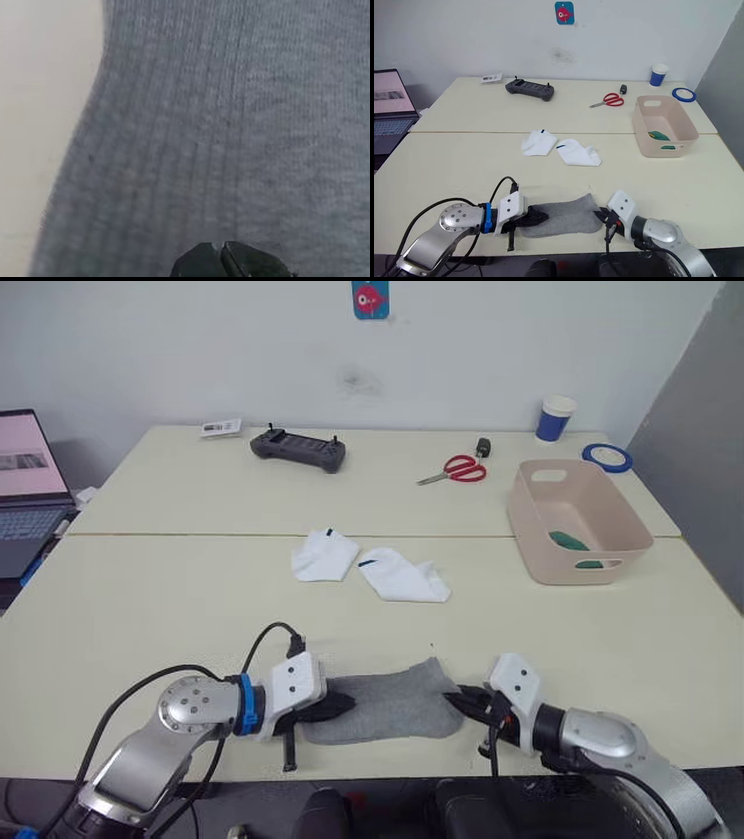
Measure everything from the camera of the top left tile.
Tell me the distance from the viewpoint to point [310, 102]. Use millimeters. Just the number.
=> 115
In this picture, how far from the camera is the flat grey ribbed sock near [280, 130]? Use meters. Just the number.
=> 0.110
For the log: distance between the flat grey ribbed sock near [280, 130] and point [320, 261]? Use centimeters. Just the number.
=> 3.0
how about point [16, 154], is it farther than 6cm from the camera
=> Yep.
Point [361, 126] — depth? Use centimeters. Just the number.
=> 11.3
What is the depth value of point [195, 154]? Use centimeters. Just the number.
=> 10.7
